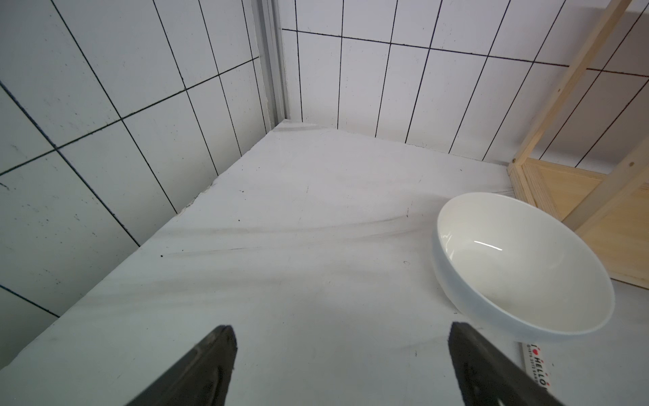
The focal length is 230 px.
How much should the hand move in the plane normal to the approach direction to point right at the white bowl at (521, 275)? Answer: Move the gripper 16.8cm right and 5.9cm down.
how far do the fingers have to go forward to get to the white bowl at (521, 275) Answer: Something like 9.4cm.
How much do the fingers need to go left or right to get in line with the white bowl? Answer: It comes to 16.8cm right.
